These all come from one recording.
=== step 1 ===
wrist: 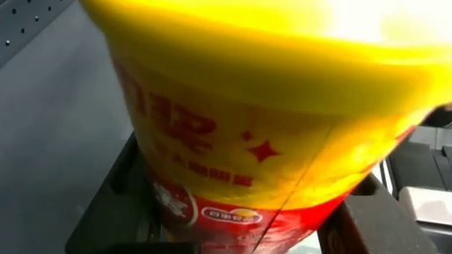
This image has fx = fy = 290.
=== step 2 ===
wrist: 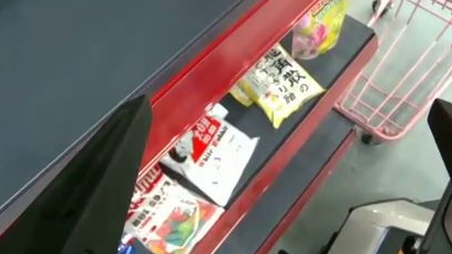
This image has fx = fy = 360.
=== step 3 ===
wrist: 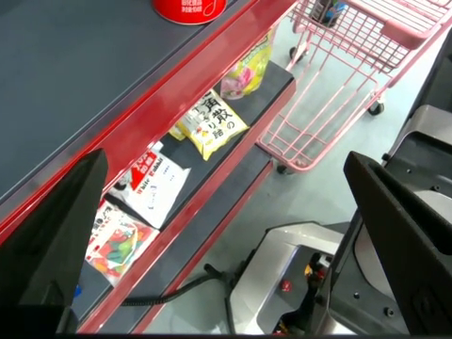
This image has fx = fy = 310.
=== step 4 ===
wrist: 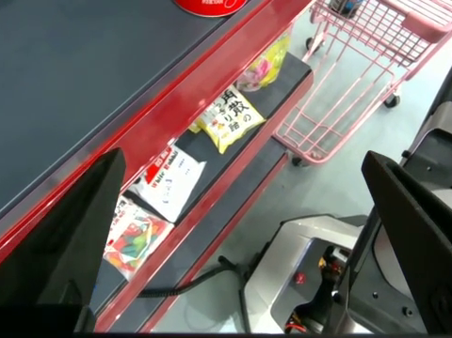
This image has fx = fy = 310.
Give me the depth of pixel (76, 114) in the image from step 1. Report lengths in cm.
About 25.4 centimeters.
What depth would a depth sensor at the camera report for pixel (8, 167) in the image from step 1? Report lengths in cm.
About 21.7 centimeters.
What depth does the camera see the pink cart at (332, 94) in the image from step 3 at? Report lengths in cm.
About 140.7 centimeters.
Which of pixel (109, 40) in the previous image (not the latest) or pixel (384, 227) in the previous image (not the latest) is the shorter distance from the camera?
Pixel (384, 227) in the previous image (not the latest).
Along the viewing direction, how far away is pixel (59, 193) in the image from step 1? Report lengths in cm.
About 20.9 centimeters.
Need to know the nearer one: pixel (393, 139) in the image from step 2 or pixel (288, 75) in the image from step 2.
Pixel (288, 75) in the image from step 2.
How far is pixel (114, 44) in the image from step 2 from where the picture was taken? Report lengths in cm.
About 25.9 centimeters.
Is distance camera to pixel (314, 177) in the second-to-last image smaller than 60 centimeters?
No.
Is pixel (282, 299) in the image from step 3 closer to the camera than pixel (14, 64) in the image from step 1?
No.
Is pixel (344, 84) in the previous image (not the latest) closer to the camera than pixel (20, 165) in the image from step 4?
No.
